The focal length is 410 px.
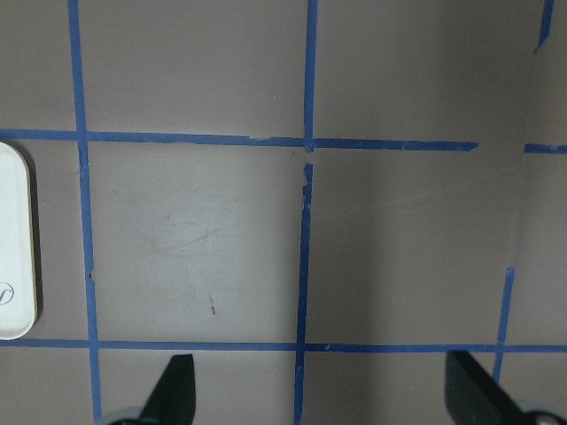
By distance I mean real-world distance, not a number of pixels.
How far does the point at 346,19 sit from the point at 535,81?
21.1 cm

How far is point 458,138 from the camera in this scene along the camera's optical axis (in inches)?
17.40

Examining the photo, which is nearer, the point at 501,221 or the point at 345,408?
the point at 501,221

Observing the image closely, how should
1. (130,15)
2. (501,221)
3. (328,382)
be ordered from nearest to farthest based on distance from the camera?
1. (130,15)
2. (501,221)
3. (328,382)

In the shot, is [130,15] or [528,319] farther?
[528,319]

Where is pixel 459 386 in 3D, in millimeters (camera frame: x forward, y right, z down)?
(134, 56, 57)

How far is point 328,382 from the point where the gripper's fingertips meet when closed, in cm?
36.7

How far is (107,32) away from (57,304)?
11.94 inches

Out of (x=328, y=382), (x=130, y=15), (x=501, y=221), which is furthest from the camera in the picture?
(x=328, y=382)

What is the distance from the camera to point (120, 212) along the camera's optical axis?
44.9 centimetres

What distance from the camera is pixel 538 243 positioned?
467 mm

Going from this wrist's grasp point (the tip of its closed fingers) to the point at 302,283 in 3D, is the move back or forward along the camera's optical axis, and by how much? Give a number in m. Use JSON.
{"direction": "forward", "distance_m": 0.310}

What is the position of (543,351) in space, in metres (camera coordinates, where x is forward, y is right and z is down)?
(0.495, 0.310, 0.170)

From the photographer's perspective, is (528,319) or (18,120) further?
(528,319)

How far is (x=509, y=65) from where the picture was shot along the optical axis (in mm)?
428

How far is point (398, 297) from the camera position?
0.476 metres

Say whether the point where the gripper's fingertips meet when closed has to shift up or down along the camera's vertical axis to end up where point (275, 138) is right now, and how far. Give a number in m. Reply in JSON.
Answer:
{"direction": "up", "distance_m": 0.137}

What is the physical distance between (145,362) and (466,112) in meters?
0.459

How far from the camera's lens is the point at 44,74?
1.376 feet

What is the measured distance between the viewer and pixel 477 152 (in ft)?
1.461

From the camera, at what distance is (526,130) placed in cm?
44.2

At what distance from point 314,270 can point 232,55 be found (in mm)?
248

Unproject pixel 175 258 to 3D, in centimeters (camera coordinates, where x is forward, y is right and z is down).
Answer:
(46.1, -12.5, 5.2)

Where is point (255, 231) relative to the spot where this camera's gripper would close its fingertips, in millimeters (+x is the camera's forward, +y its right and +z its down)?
(297, -47, -37)

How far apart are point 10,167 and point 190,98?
0.207 meters

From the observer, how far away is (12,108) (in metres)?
0.425

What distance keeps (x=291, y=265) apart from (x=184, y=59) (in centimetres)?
24.7
